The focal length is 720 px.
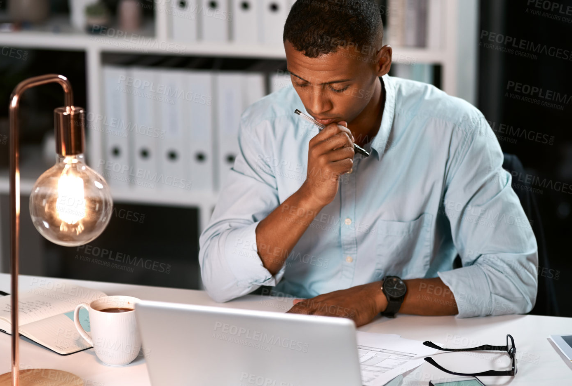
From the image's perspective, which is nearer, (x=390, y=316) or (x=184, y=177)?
(x=390, y=316)

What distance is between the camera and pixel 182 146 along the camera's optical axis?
2323mm

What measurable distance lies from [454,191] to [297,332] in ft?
2.26

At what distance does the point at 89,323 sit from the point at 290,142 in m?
0.56

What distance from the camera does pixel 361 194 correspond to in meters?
1.53

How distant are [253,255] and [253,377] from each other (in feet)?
1.50

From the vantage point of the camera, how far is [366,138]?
1.56 meters

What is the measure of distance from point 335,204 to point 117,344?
22.5 inches

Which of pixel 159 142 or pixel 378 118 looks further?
pixel 159 142

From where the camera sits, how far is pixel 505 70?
252cm

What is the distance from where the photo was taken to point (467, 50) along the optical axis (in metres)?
2.32

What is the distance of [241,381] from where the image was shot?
0.99 meters

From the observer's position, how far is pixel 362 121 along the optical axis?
60.7 inches

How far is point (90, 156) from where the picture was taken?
2.48 m

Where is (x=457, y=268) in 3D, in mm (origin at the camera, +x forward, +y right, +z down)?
(1540, 365, 160)

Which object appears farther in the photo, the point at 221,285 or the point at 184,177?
the point at 184,177

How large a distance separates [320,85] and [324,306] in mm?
408

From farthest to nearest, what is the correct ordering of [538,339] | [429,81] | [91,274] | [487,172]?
[91,274], [429,81], [487,172], [538,339]

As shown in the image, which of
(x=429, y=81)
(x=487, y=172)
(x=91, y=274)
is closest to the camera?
(x=487, y=172)

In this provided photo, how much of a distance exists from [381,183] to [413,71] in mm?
778

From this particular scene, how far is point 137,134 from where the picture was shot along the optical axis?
2343 millimetres

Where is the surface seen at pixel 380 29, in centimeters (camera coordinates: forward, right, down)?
(142, 19, -32)

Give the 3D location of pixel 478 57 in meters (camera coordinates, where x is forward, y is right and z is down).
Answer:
(2.50, 0.67, -0.47)
